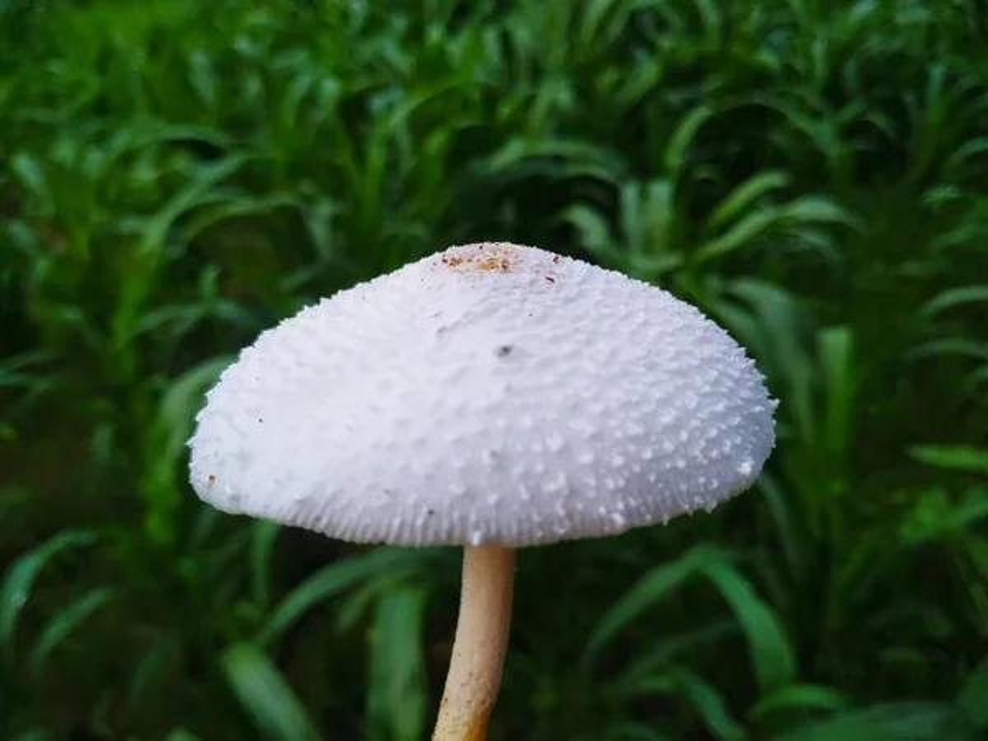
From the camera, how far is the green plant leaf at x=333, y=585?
538 millimeters.
